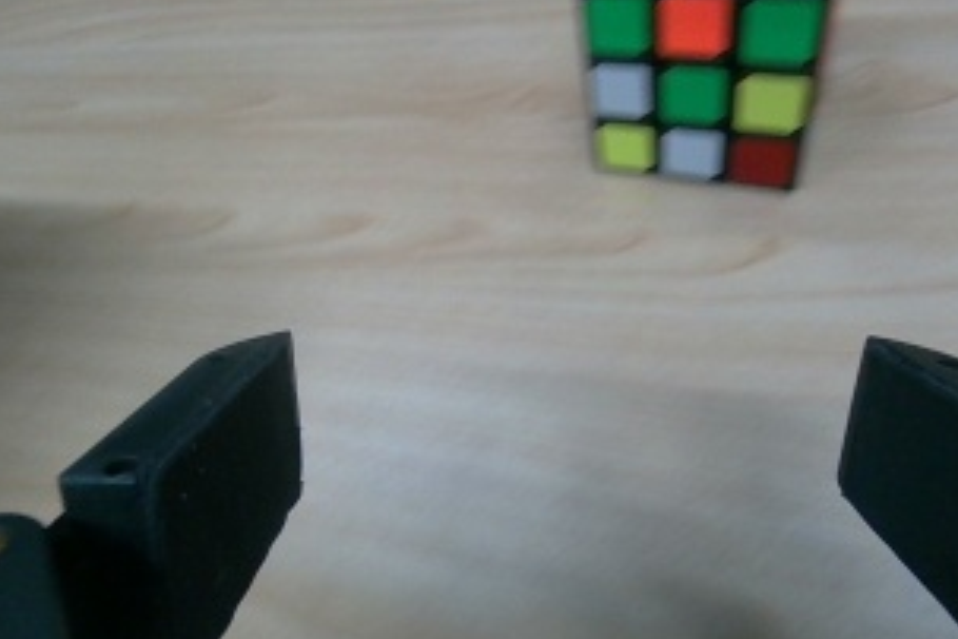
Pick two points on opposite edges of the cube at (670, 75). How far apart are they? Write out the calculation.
Real size ≈ 5.6 cm
Opposite edges: (586, 75), (817, 75)
Size in pixels = 817 - 586 = 231 px
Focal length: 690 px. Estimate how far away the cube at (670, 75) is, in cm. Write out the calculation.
Distance = focal length × real size / size in pixels = 690 × 5.6 / 231 = 16.7 cm
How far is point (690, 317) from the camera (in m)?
0.166
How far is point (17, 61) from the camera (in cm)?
33.2
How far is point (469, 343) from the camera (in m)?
0.175
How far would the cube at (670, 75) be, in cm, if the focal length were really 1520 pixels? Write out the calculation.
Distance = focal length × real size / size in pixels = 1520 × 5.6 / 231 = 36.8 cm
